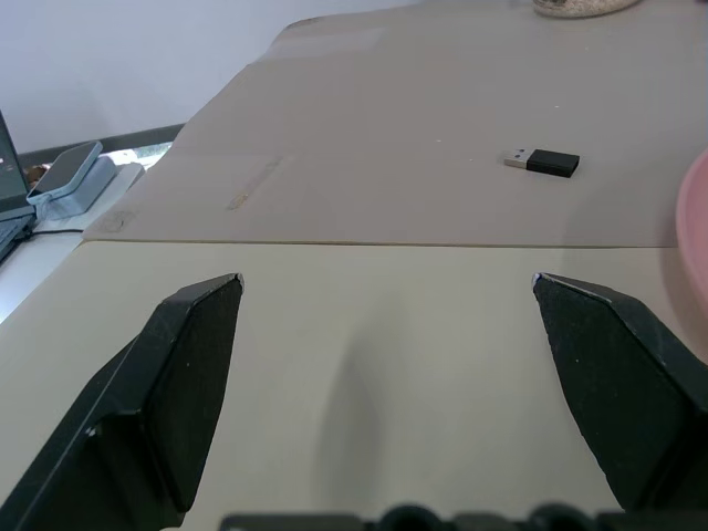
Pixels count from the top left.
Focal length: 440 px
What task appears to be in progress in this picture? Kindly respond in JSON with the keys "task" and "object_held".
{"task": "possibly preparing to pick up an item from the table", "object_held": null}

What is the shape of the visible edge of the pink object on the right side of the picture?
Its visible edge is curved.

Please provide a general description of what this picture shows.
Two black gripper fingers extend over a pale tabletop on which a small USB stick lies, with part of a pink object at the right edge and some electronic-looking items on a white surface at the left.

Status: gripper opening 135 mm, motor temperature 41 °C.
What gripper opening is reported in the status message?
135 mm

Which one is farther, camera-wise: the small black USB stick @ 541,162 or the point at 118,360? Format: JSON
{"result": "small black USB stick @ 541,162"}

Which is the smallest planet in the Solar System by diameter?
Mercury

